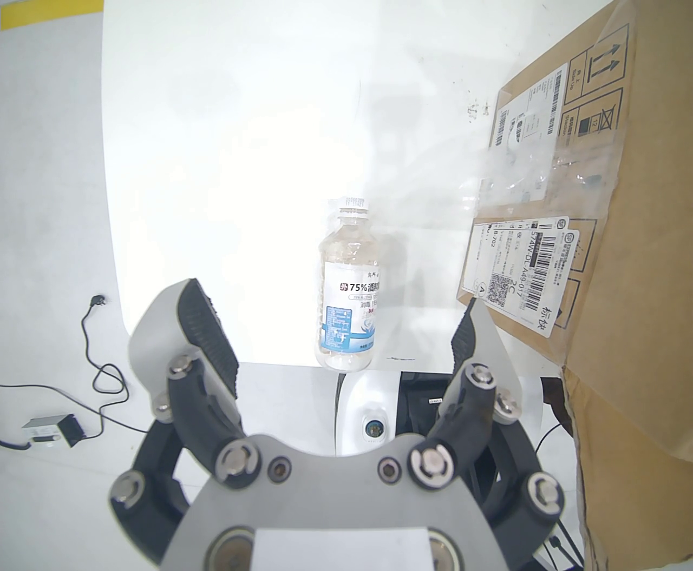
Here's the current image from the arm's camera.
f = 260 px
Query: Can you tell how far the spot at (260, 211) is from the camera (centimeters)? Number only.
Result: 29.1
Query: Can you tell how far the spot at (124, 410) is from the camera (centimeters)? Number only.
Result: 106.9
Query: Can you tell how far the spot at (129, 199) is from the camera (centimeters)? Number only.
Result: 28.6
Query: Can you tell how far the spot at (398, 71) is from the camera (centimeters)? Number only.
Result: 25.7
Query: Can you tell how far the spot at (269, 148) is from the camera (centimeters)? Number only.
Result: 27.5
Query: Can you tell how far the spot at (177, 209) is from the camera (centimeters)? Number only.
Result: 29.0
